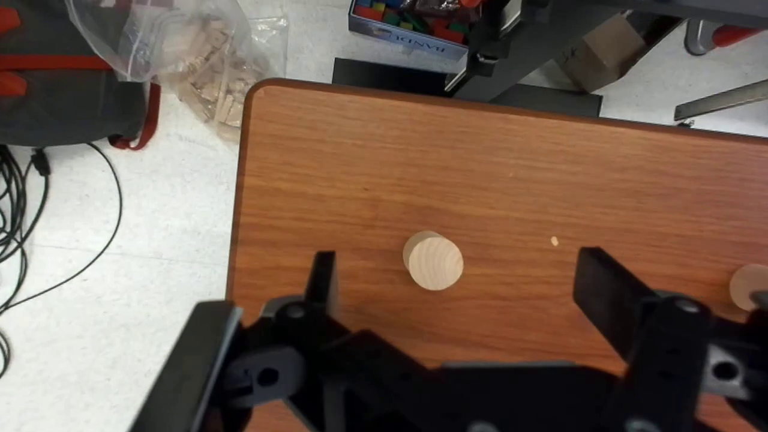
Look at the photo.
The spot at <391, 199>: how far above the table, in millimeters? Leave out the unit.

0

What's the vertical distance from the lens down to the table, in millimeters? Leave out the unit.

268

